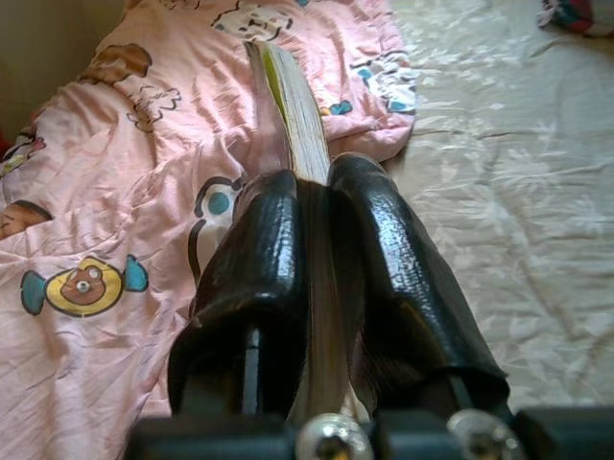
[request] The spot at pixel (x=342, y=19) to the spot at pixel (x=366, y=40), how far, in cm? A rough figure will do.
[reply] I get 11 cm.
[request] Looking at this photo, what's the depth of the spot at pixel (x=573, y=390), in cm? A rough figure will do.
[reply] Approximately 37 cm.
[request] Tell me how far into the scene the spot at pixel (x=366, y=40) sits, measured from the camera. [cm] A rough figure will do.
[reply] Maybe 80 cm.
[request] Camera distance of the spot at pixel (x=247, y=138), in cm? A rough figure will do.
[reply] Looks like 47 cm.
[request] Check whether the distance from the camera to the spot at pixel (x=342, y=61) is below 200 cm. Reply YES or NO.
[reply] YES
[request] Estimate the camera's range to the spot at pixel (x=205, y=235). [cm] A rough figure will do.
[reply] About 43 cm from the camera.
